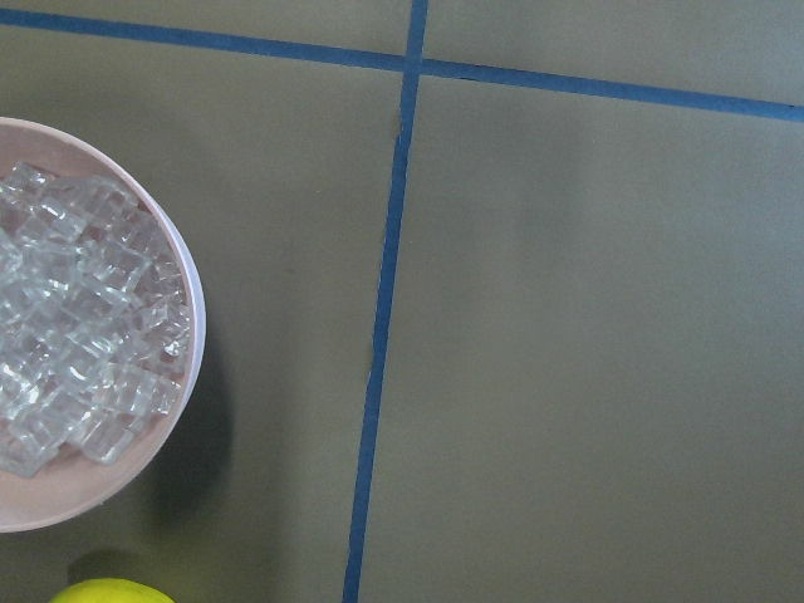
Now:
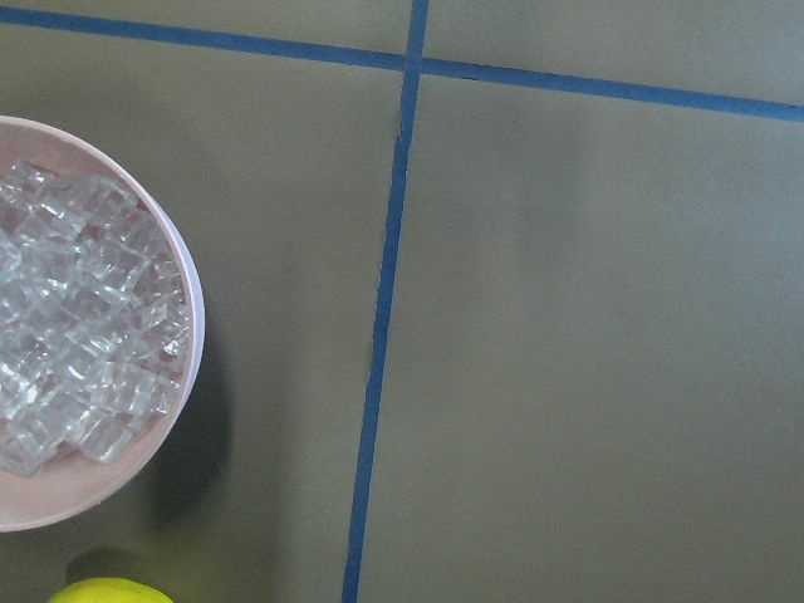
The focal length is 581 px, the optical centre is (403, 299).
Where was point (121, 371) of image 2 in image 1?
[122, 372]
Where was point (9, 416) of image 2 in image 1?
[10, 417]
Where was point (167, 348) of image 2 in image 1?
[168, 349]
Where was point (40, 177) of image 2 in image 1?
[41, 178]
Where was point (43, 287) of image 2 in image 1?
[44, 288]
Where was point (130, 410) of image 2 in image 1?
[131, 410]
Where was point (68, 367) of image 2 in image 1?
[69, 368]
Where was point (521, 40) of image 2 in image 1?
[521, 41]
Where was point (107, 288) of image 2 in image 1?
[108, 289]
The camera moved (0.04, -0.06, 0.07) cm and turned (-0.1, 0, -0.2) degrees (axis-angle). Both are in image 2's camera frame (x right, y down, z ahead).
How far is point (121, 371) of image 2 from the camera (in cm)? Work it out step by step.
Same point in image 1: (122, 372)
Lens distortion: small
Without the rotation = (122, 372) rotated by (0.1, 0, 0.2) degrees = (122, 370)
Disparity in x = 122 − 121 = 1 px, too small to triangulate
Estimated depth ≈ 32.5 cm
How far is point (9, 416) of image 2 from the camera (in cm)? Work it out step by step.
Same point in image 1: (10, 417)
Lens distortion: small
Without the rotation = (10, 417) rotated by (0.1, 0, 0.2) degrees = (10, 415)
Disparity in x = 10 − 9 = 1 px, too small to triangulate
Estimated depth ≈ 31.9 cm
